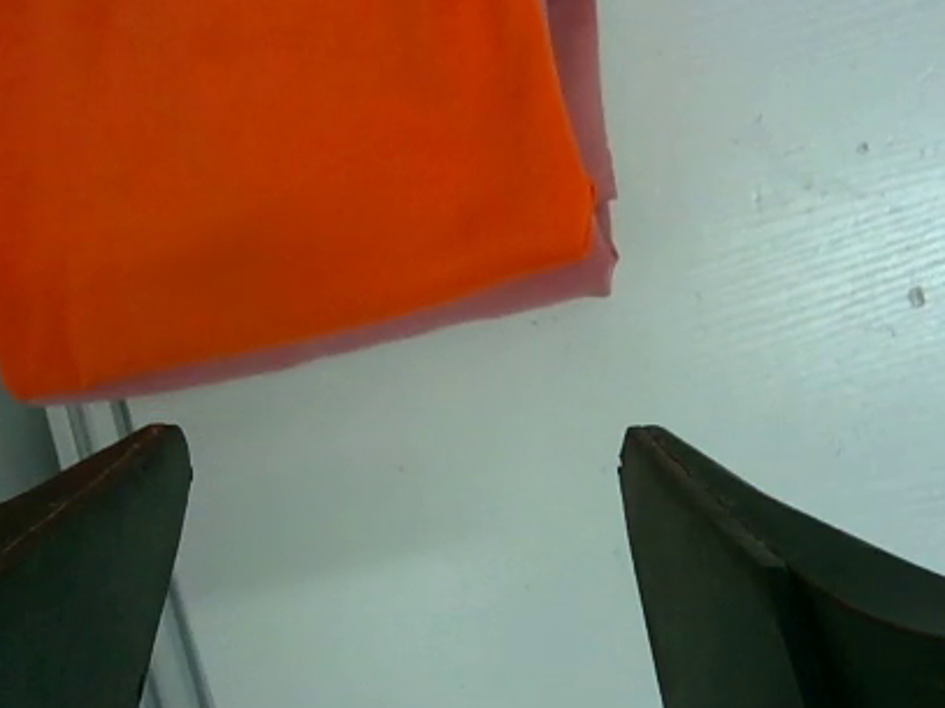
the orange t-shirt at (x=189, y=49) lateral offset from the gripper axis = 2.9 inches to the left
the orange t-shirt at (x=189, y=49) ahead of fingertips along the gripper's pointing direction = 7.0 inches
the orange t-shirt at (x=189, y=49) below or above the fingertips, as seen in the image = above
